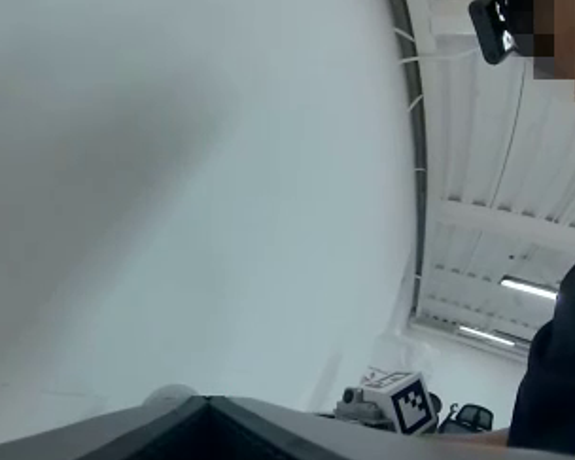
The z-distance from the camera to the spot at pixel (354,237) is 46.8 in.
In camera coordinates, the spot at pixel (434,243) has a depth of 150.4 in.
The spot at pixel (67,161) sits 9.6 in from the camera.
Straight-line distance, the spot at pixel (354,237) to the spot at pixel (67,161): 42.3 in.
